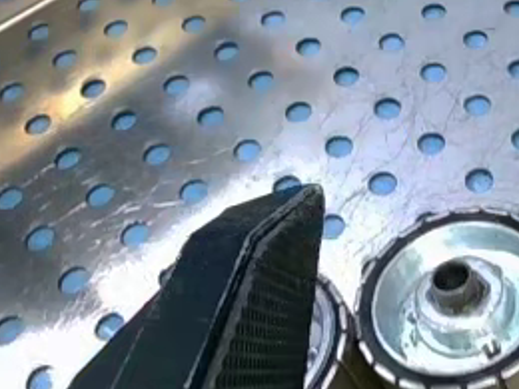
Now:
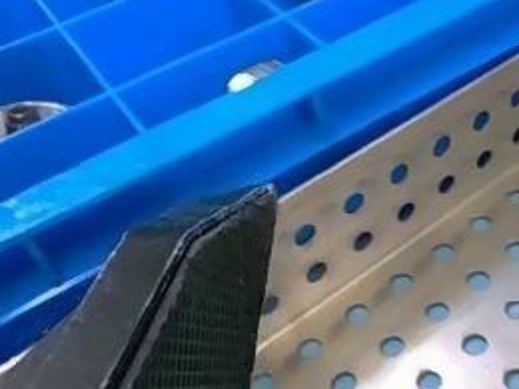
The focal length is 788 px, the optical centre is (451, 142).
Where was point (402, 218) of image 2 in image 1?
out of view
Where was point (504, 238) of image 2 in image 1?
out of view
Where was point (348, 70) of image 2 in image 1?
out of view
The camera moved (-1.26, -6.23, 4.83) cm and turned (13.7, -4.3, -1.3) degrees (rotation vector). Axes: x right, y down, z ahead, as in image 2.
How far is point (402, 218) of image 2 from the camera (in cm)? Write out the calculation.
Match in image 1: out of view, so can't triangulate
Depth ≈ 22.1 cm
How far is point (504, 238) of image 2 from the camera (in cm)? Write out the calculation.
Match in image 1: out of view, so can't triangulate
Depth ≈ 22.5 cm
